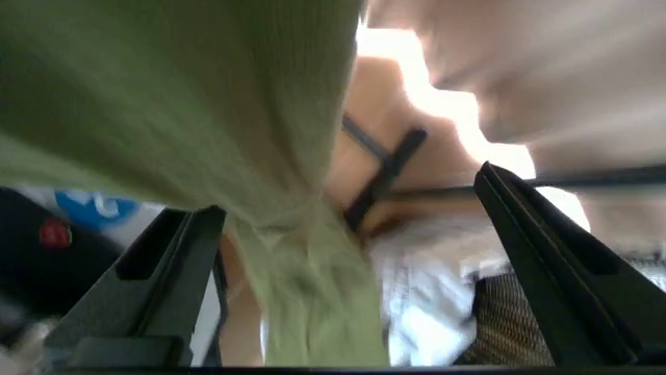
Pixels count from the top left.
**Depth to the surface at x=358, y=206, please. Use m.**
approximately 0.791 meters

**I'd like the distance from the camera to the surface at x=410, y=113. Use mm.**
approximately 796 millimeters

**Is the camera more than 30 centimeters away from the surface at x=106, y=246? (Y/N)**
Y

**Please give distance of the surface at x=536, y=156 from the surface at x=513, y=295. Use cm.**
approximately 30.5 centimeters

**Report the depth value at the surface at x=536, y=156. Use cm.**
approximately 72.5 centimeters

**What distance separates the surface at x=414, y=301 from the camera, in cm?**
approximately 23.9 centimeters

